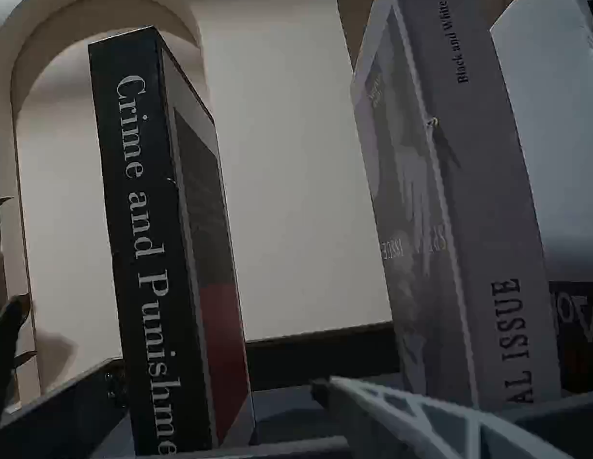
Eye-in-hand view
> Tell me how far into the scene pixel (277, 240) sits, measured from the camera.
A: 2.95 metres
B: 1.57 metres
B
> distance camera pixel (401, 227)
A: 0.32 metres
B: 0.16 metres
A
> which of pixel (268, 252) and pixel (520, 397) does the camera see from farther away
A: pixel (268, 252)
B: pixel (520, 397)
A
> Give the depth of pixel (28, 344) relative to the camera.
A: 3.00 metres
B: 5.86 metres
C: 1.54 metres
C
> I need to know: is pixel (281, 6) over 0.8 metres from the camera?
A: No
B: Yes
B
> From where this photo was taken, how far away is pixel (255, 156)?
A: 2.72 metres
B: 0.94 metres
C: 1.59 metres
C
> Could you work out the distance between pixel (255, 156) and pixel (281, 6)?
A: 1.08 metres
B: 0.29 metres
C: 0.56 metres
D: 0.15 metres
C
> Estimate, in the real 3D scene, the distance from pixel (268, 252) to pixel (277, 240).
A: 0.05 metres
B: 0.07 metres
C: 0.02 metres
D: 0.03 metres
A
